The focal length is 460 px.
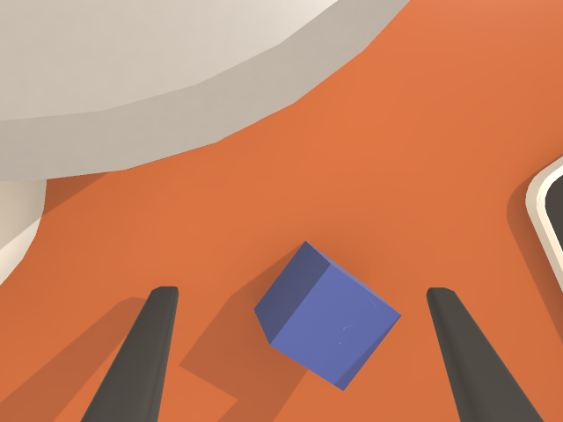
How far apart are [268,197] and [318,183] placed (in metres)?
0.016

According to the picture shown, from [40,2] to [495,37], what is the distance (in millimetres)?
158

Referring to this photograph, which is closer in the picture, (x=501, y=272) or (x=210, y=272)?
(x=210, y=272)

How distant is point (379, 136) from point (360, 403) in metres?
0.095

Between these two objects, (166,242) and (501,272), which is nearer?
(166,242)

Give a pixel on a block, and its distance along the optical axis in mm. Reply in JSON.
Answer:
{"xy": [324, 316], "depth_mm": 130}

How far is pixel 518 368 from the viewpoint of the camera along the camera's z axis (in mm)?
182

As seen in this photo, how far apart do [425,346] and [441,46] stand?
0.340 feet

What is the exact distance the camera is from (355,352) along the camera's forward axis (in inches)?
5.29

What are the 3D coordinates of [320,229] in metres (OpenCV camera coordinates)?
(0.013, 0.006, 0.151)

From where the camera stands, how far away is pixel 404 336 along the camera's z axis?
0.167 metres

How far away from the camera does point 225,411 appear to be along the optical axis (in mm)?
156

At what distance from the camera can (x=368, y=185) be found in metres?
0.152

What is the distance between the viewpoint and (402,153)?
15.2cm

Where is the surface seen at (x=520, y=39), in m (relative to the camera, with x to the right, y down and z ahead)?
(0.078, -0.056, 0.154)

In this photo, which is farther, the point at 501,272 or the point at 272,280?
the point at 501,272

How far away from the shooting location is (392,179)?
153 millimetres

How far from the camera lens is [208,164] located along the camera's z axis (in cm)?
13.8
